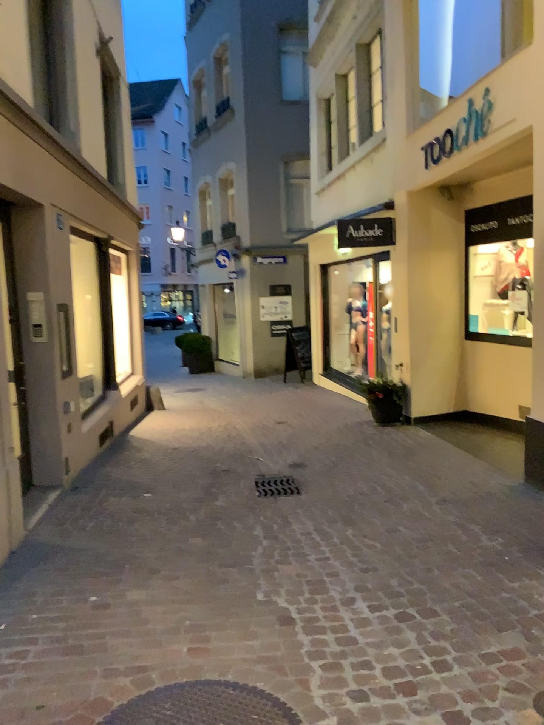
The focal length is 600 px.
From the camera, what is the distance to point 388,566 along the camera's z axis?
10.8 feet

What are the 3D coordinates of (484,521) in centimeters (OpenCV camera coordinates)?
(138, 107, 387)

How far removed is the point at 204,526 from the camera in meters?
4.02

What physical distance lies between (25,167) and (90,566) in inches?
112

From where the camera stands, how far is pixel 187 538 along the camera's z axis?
380 centimetres

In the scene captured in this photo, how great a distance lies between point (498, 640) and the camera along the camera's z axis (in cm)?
251

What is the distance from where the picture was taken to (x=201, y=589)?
121 inches

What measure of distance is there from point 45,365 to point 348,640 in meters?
2.75

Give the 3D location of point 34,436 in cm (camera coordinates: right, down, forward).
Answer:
(-163, 56, 414)

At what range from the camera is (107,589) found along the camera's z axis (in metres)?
3.09

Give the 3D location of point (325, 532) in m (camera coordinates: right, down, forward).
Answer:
(0.35, 1.15, 3.88)

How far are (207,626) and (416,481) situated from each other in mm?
2488

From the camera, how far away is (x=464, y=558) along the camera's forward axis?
11.0 ft

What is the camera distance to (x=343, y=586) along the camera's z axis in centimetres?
309

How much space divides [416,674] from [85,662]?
131 cm

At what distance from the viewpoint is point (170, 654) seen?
8.12ft
